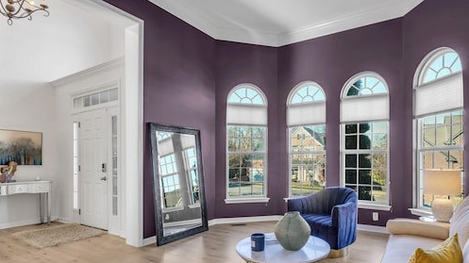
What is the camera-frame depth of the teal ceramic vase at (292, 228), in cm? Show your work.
Edges: (292, 211), (292, 251)
Real size across the line of sight ≈ 33.0 cm
Size in the image = 251 − 211 = 40 px
Focal length ≈ 280 px
Depth = focal length × real size ÷ size in the image = 280 × 33.0 ÷ 40 = 231.0 cm
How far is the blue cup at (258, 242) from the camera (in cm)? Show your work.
Edges: (257, 232), (257, 251)
Real size across the line of sight ≈ 15.7 cm
Size in the image = 251 − 232 = 19 px
Depth = focal length × real size ÷ size in the image = 280 × 15.7 ÷ 19 = 231.4 cm
